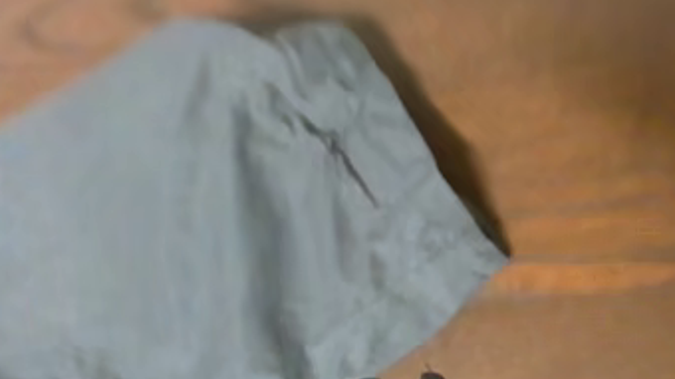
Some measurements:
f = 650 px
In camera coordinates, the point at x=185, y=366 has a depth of 40 cm.
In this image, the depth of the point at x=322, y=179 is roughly 39 cm.
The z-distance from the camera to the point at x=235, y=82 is 43 cm.
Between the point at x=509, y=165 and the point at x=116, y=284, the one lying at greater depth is the point at x=116, y=284.
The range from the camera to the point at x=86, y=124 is 48 cm.
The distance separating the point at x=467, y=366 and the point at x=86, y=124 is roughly 31 cm.
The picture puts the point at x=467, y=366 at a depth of 34 cm.
